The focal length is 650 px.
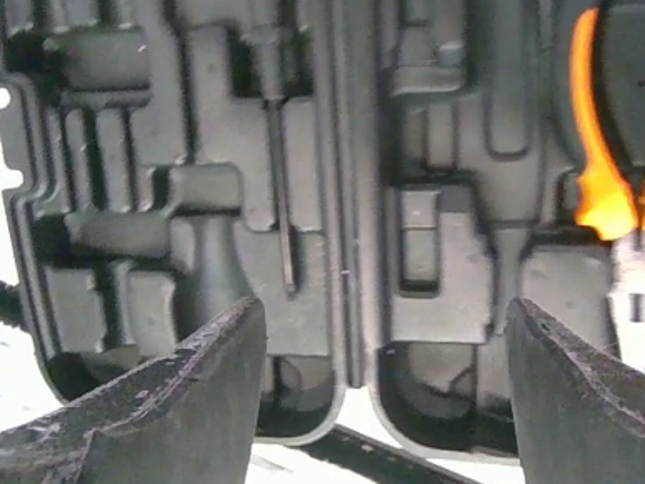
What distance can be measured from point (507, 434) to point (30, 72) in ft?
0.806

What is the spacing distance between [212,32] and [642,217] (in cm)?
17.1

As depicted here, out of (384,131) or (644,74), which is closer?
(644,74)

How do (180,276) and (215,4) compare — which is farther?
(180,276)

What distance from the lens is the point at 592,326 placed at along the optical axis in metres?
0.227

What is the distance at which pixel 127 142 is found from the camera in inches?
10.81

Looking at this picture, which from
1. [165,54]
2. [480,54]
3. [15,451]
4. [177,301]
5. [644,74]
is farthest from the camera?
[177,301]

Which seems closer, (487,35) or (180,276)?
(487,35)

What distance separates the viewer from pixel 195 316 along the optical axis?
28.7 cm

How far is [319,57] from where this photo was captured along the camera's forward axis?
234 millimetres

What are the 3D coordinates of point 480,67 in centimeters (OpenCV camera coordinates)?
(5.8, -6.4, 23.3)

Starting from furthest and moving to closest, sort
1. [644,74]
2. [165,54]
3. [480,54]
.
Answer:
1. [165,54]
2. [480,54]
3. [644,74]

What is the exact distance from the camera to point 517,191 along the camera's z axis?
0.238m

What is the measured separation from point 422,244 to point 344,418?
0.101 metres

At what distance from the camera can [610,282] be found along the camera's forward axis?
0.222 meters

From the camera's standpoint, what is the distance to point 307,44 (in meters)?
0.238

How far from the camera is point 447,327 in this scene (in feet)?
0.800

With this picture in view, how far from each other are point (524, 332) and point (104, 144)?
0.208 metres

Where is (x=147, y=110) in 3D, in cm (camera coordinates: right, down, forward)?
(-6.9, -5.2, 26.6)

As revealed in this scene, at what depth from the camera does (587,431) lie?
0.284 feet

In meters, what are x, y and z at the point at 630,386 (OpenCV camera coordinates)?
(0.044, 0.021, 0.090)

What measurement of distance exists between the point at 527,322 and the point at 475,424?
15.0cm

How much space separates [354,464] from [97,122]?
188 millimetres
